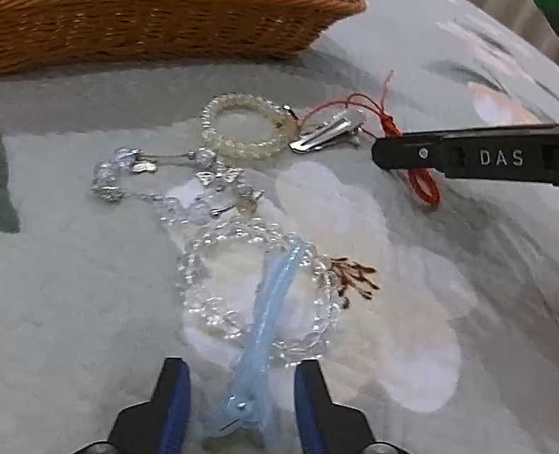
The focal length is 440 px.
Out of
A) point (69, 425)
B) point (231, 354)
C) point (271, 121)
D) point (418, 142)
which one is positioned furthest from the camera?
point (271, 121)

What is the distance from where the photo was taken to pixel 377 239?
0.203 meters

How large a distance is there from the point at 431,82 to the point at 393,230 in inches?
9.98

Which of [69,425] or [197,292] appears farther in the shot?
[197,292]

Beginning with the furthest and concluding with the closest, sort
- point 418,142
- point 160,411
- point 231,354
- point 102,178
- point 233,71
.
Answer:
1. point 233,71
2. point 418,142
3. point 102,178
4. point 231,354
5. point 160,411

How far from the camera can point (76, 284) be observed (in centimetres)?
13.6

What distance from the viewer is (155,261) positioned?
15.3 centimetres

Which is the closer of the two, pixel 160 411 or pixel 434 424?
pixel 160 411

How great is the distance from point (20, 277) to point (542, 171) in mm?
194

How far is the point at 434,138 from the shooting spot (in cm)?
20.6

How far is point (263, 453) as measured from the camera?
0.384 ft

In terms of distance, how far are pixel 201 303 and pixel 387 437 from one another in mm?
80

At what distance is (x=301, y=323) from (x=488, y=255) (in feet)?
0.435

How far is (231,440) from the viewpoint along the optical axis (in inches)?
4.61

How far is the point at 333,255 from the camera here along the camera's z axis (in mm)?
184

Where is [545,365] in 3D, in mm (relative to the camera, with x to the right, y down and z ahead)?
(135, 66, 181)

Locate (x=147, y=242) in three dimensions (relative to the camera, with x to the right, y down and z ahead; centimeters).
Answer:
(-4.9, 0.6, 15.8)

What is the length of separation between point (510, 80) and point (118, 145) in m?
0.595

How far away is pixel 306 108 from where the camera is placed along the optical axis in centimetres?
26.6

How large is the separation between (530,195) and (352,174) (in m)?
0.170

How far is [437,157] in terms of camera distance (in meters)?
0.207

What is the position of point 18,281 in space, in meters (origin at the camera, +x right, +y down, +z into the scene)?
(-0.089, 0.018, 0.129)
